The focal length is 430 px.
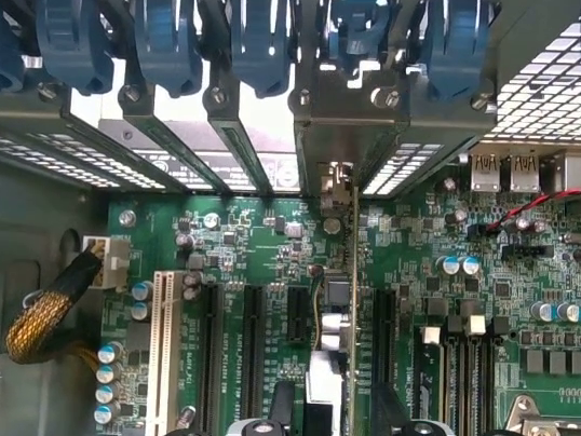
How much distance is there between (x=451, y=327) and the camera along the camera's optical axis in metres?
0.18

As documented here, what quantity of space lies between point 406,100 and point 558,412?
0.18 metres

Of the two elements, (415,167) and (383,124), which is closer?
(383,124)

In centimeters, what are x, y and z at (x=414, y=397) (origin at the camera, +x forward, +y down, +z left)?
(19.6, 8.5, -5.9)

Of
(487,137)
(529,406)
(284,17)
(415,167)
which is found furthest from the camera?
(529,406)

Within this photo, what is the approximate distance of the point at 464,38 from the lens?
0.08 meters

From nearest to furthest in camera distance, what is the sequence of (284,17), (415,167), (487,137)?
(284,17) < (415,167) < (487,137)

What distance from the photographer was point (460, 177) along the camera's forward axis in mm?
199

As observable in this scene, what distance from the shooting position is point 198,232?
0.689 feet

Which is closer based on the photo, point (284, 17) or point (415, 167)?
point (284, 17)

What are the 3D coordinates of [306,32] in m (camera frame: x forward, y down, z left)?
(0.095, -0.041, -0.004)

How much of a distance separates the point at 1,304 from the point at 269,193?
0.12m

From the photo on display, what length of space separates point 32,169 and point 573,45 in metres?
0.17

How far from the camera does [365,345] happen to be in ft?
0.66

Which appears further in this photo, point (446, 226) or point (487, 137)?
point (446, 226)

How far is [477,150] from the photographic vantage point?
185 mm

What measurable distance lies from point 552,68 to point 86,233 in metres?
0.20

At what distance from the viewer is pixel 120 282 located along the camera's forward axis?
0.659 ft

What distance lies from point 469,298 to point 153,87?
0.17 meters

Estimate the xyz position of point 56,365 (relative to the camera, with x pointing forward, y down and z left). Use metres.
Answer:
(0.183, 0.064, 0.102)

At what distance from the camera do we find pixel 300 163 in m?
0.15

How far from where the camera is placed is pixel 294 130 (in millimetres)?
109

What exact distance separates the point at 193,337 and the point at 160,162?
0.302 feet
